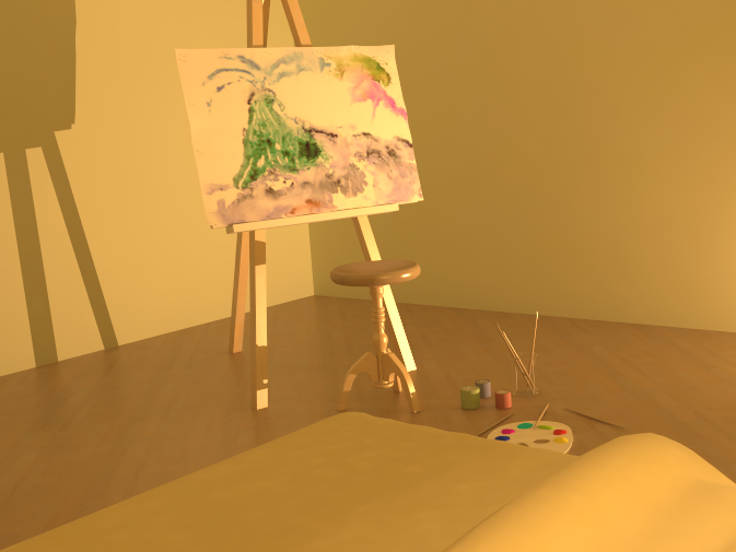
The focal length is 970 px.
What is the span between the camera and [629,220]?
4.81 m

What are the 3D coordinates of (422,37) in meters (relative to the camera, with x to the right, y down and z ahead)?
(0.31, -1.35, 5.46)

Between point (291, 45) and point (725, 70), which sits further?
point (291, 45)

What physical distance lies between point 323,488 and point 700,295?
3263 mm

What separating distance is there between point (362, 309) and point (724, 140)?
7.55 feet

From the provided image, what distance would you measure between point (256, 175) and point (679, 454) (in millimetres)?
2460

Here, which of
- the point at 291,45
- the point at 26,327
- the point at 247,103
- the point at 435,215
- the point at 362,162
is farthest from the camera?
the point at 291,45

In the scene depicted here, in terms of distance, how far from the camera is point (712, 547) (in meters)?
1.49

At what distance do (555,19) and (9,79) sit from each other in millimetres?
2721

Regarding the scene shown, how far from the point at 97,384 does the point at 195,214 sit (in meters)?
1.43

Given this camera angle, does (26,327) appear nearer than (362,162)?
No

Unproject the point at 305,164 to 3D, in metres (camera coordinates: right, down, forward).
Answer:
(-0.26, -0.47, 4.05)

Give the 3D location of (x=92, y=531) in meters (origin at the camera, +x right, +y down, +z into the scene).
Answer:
(-0.49, 0.45, 1.74)

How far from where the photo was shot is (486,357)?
4431 millimetres

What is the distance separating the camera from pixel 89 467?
337cm

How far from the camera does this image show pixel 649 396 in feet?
12.1

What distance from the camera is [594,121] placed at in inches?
191

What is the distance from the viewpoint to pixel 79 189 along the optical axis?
5046 mm

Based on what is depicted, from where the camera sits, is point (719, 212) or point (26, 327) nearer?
point (719, 212)

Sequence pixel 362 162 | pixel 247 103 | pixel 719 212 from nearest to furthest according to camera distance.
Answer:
pixel 247 103, pixel 362 162, pixel 719 212

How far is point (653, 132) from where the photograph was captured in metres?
4.65

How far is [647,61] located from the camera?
4612 millimetres

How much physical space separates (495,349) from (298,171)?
1.31 m
